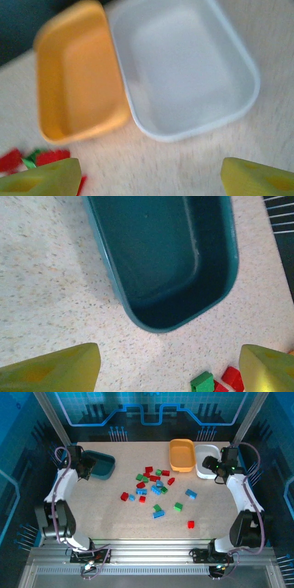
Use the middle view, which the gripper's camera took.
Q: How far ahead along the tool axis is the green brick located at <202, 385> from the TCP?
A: About 14.8 centimeters
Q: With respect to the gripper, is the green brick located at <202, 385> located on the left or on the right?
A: Right
